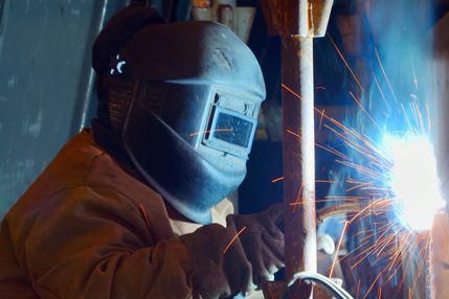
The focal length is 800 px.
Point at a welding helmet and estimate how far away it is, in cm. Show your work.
Position in the image: (186, 111)
Edges: (176, 23), (201, 222)
Span in pixels = √((201 - 176)² + (222 - 23)²) = 201 px
Real span ≈ 37.6 cm
Depth = focal length · real span / span in pixels = 800 · 37.6 / 201 = 149.7 cm
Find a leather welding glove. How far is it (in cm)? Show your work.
Position in the image: (218, 263)
Edges: (205, 225), (228, 295)
Span in pixels = √((228 - 205)² + (295 - 225)²) = 74 px
Real span ≈ 11.7 cm
Depth = focal length · real span / span in pixels = 800 · 11.7 / 74 = 126.5 cm
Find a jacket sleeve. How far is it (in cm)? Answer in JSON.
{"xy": [111, 273], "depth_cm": 125.7}
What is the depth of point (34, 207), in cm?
137.9
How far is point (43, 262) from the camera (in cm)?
130.3
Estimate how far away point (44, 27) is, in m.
1.860
